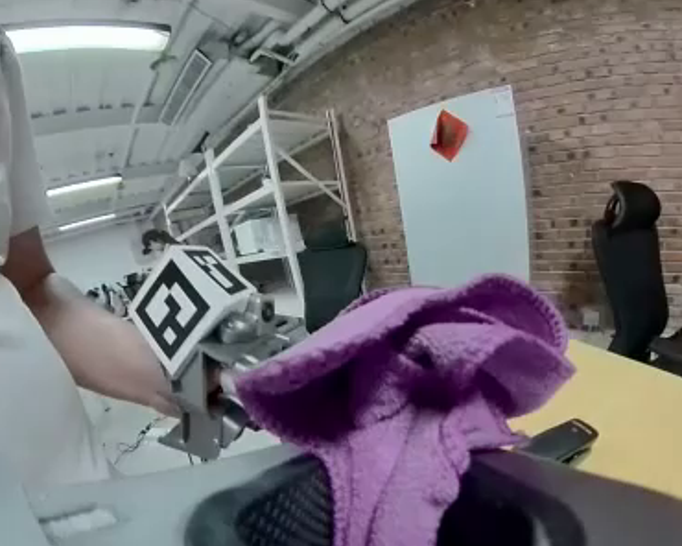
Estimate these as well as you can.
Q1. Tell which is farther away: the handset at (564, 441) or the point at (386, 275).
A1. point at (386, 275)

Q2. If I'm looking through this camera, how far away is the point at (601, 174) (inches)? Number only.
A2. 38.3

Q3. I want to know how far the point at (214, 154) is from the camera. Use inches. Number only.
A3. 137.9

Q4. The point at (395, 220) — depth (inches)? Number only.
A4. 74.5

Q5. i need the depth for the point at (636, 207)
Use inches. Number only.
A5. 24.7

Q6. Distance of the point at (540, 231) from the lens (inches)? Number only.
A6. 49.0

